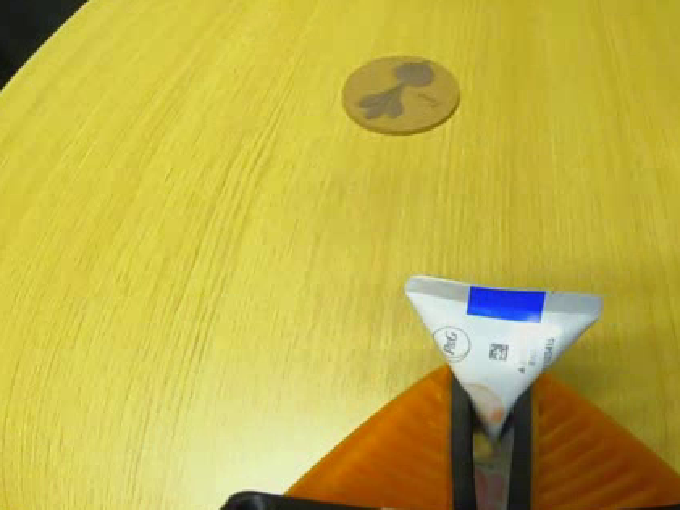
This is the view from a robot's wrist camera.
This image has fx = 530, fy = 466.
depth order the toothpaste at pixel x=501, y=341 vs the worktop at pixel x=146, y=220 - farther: the worktop
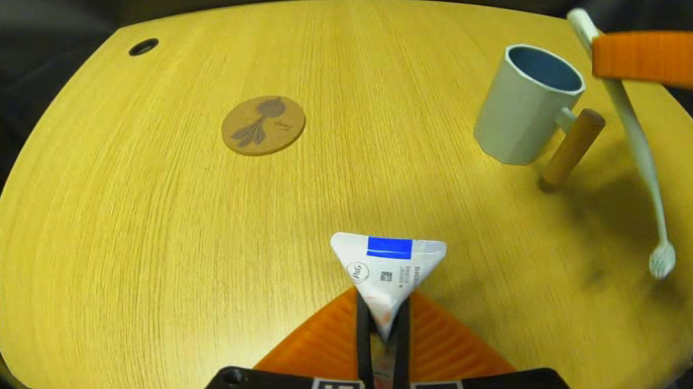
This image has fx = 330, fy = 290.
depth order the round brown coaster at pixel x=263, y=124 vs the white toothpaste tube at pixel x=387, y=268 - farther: the round brown coaster
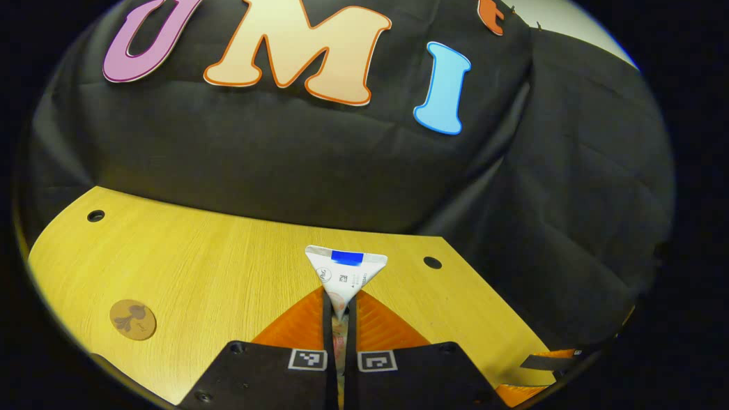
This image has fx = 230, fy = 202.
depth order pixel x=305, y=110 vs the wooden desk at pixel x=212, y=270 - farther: pixel x=305, y=110
